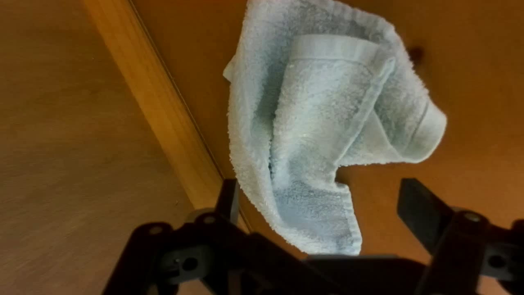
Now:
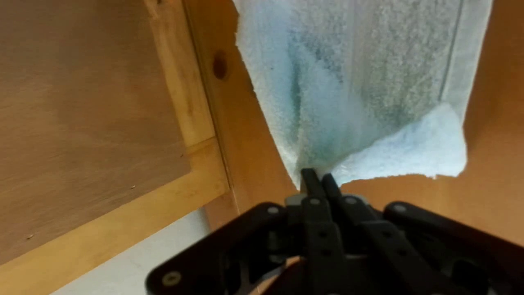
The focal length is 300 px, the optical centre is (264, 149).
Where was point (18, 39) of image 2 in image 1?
out of view
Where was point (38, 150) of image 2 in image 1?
out of view
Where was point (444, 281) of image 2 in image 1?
on the gripper
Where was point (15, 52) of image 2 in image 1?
out of view
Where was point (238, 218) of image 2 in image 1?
on the gripper
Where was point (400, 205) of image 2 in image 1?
on the gripper
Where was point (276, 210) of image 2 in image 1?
on the gripper
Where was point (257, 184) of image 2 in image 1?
out of view
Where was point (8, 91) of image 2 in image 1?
out of view
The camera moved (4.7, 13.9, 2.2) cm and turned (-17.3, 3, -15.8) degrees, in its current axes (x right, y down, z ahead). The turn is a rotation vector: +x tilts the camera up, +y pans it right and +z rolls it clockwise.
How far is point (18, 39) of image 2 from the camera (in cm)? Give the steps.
Same point in image 1: out of view, so can't triangulate
Depth by eye ~ 22.1 cm
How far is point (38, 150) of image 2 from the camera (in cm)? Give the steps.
Same point in image 1: out of view, so can't triangulate
Depth by eye ~ 23.7 cm
